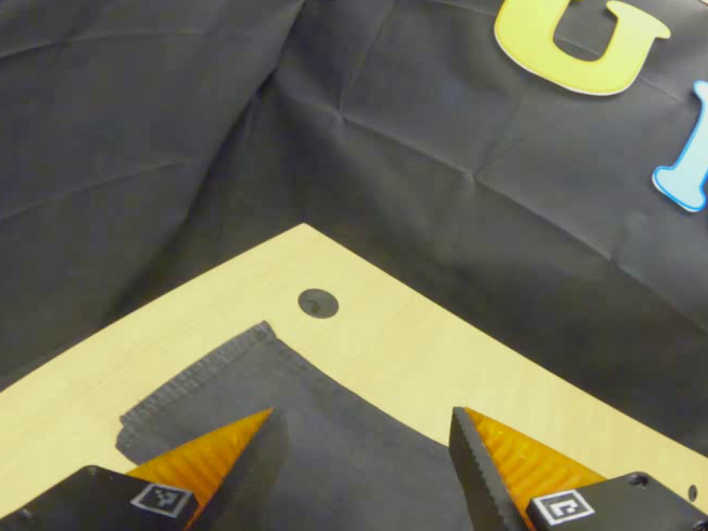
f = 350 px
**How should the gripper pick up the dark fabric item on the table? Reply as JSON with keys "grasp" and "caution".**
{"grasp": "pinch the stitched edge between both fingers", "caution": "close gently and lift slowly so the layers don't slip apart"}

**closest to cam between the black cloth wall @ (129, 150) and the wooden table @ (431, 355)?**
The wooden table

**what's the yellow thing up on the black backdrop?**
It's a yellow cut-out letter, apparently a U or G, only partly in view.

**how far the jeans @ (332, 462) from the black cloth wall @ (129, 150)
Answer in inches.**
34.8 inches

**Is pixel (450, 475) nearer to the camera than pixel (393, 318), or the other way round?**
Pixel (450, 475)

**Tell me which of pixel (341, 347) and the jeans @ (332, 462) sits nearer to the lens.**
The jeans @ (332, 462)

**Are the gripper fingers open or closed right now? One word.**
Open

